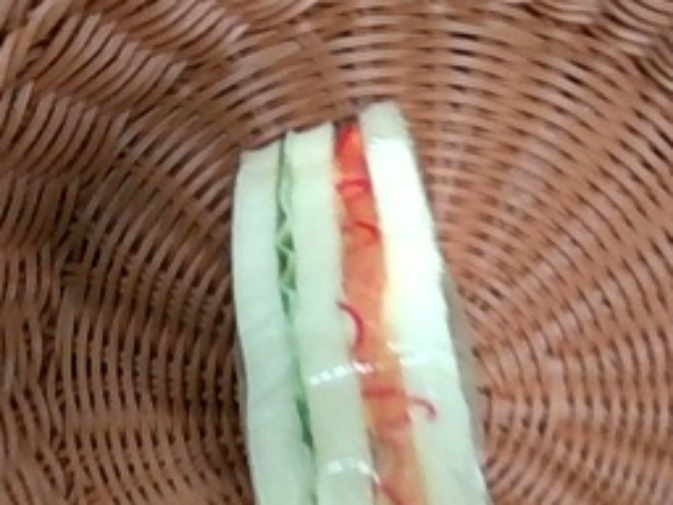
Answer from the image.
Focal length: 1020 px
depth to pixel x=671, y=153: 29.0 cm
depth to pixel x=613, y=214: 29.6 cm
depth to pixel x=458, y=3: 28.1 cm
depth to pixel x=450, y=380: 22.4 cm
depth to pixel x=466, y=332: 28.6 cm
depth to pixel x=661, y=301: 29.9 cm
